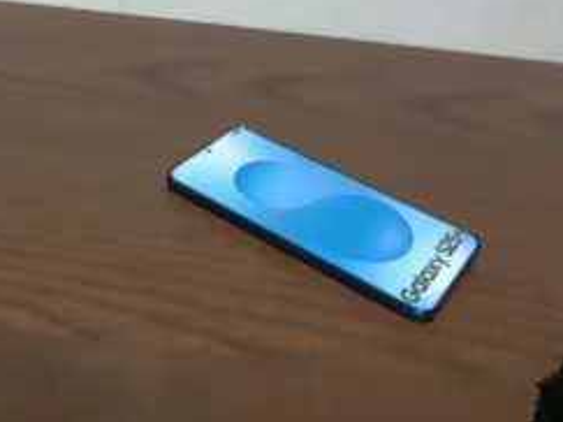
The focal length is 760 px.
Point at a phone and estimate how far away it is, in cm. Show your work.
Position in the image: (388, 249)
Edge pixels: (195, 153), (454, 283)
Apparent size = sqrt((454 - 195)^2 + (283 - 153)^2) = 290 px
Physical size ≈ 15.2 cm
Distance = focal length * physical size / apparent size = 760 * 15.2 / 290 = 39.8 cm
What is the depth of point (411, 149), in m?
0.473
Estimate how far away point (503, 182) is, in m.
0.451
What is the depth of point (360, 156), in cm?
45.9
